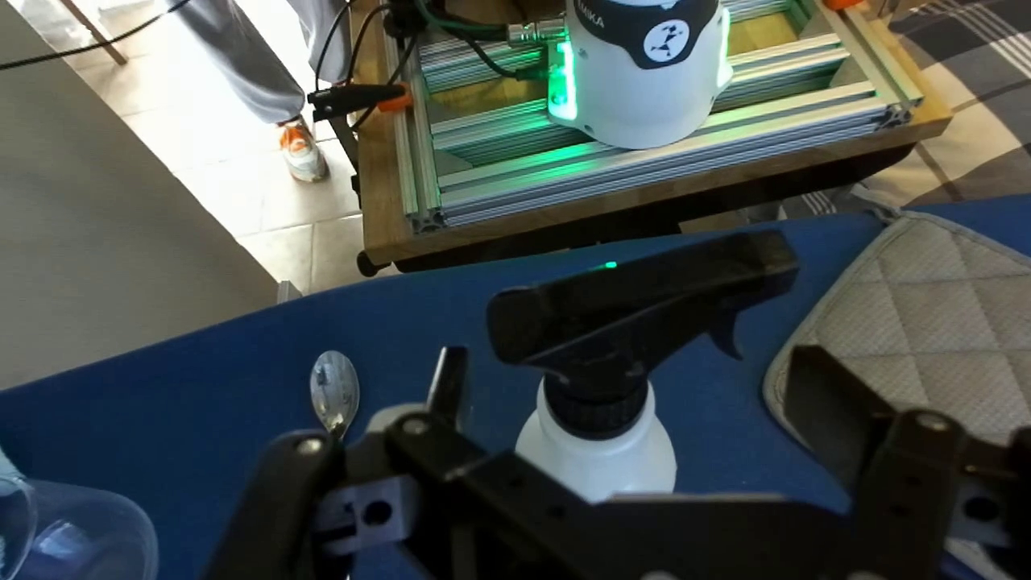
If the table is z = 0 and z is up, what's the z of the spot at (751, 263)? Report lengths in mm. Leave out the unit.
253
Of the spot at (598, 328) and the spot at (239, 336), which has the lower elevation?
spot at (239, 336)
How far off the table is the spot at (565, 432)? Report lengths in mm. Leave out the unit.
193
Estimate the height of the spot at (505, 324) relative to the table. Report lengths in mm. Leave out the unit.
250
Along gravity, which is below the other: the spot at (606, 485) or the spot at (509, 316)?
spot at (606, 485)
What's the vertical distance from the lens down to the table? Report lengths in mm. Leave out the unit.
379
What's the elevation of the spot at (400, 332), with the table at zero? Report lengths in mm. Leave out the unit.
0
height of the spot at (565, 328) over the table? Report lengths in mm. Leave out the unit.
252
